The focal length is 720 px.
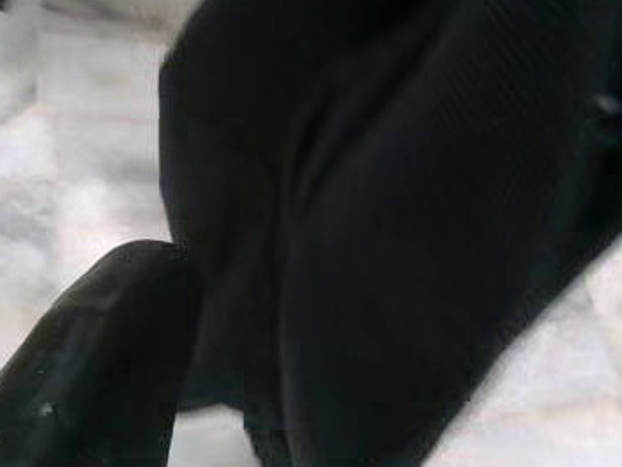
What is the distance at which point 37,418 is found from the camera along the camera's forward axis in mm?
63

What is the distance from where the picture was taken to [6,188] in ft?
2.64

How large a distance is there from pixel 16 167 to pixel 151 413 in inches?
31.52

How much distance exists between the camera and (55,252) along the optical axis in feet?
2.55

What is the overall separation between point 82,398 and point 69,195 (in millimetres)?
784

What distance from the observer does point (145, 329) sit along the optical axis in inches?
3.17

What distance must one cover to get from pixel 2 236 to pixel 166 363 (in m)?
0.75

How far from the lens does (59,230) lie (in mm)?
788

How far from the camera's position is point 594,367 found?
789 millimetres

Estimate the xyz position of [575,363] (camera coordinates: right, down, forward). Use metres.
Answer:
(0.295, 0.145, 0.787)

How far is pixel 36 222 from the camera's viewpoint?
79.0 cm

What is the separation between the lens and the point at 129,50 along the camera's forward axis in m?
0.90

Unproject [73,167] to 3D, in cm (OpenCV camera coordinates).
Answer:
(-26.4, -7.5, 82.4)

